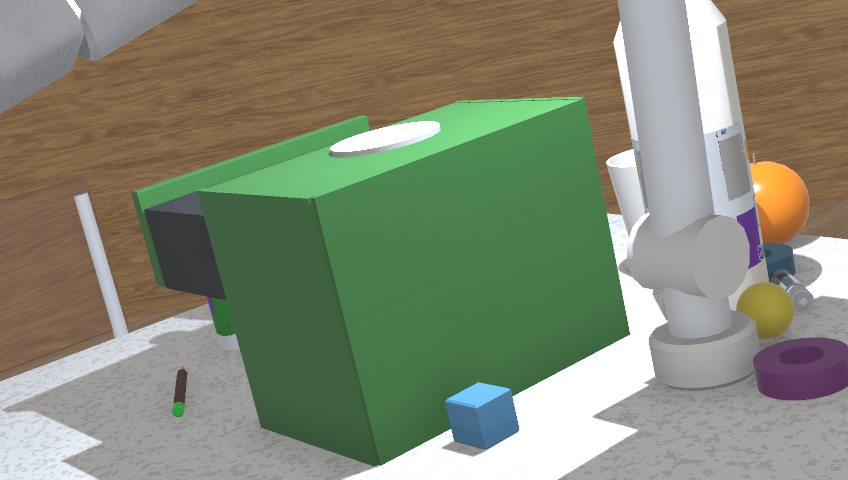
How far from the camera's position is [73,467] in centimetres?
107.0

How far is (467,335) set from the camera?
3.206 feet

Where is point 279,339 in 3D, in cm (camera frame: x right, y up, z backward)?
(-10.7, -7.4, -98.8)

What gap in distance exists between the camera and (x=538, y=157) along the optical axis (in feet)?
3.309

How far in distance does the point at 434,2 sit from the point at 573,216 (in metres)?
3.419

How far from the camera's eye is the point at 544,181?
101.4 centimetres

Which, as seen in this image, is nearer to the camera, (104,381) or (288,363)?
(288,363)

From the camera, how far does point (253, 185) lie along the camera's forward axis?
3.236 feet

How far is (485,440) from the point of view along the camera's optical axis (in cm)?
92.0

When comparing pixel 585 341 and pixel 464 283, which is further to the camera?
pixel 585 341

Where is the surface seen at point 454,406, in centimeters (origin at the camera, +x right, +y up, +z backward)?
(2.1, -11.7, -93.2)

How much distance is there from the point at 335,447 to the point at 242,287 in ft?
0.463

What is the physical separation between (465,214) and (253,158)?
0.294m

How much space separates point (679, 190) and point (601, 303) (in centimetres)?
17.0

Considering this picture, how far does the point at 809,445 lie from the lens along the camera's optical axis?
821 mm

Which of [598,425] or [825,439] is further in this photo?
[598,425]

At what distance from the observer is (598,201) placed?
105.0 centimetres

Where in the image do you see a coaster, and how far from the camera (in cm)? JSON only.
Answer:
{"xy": [385, 139], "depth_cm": 102.9}
